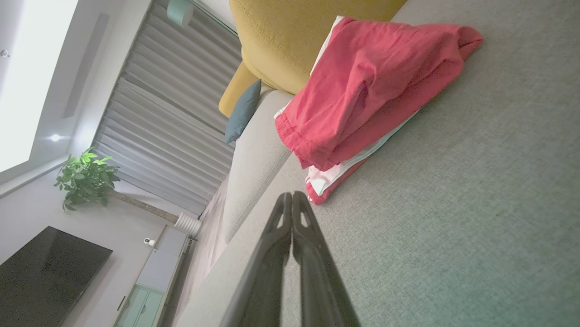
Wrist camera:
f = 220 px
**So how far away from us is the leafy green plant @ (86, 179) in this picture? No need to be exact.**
Maybe 2.85 meters.

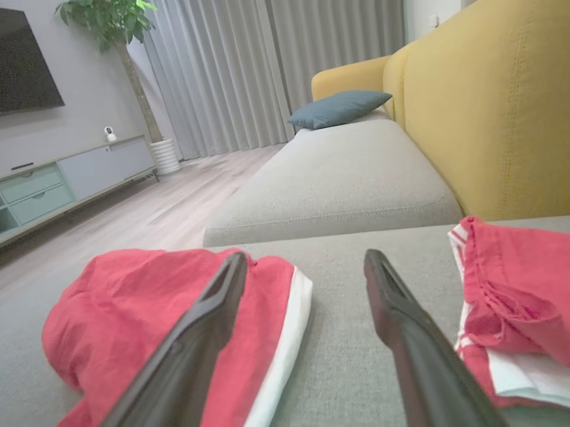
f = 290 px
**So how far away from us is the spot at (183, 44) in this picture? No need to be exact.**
Maybe 3.68 meters.

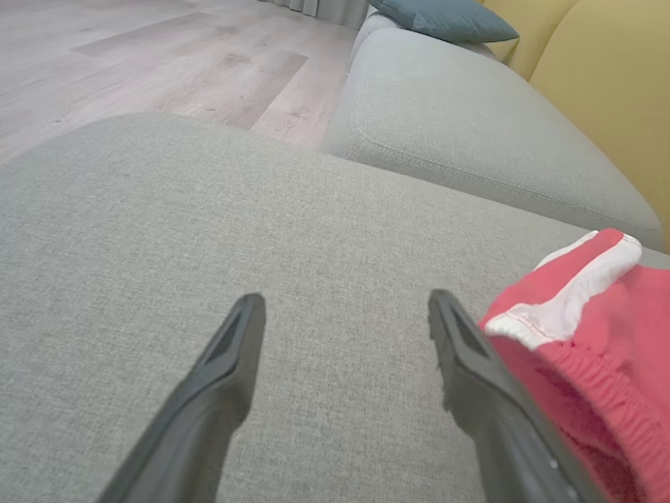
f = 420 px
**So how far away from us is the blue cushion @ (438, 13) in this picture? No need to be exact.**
Maybe 1.50 meters.

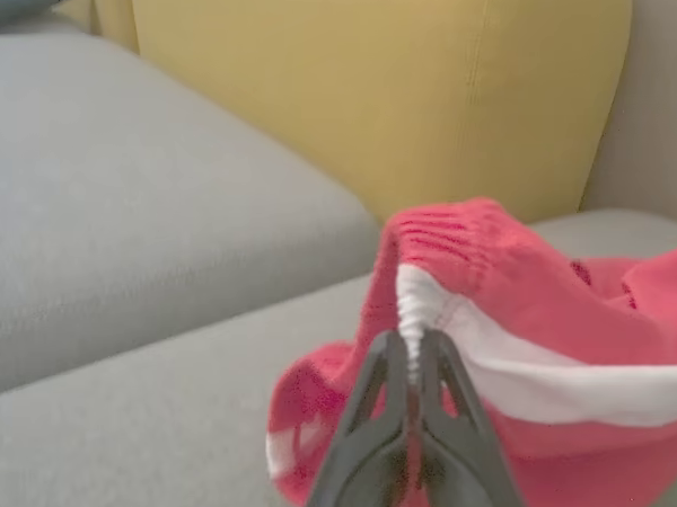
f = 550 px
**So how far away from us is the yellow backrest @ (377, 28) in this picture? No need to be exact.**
Maybe 0.68 meters.

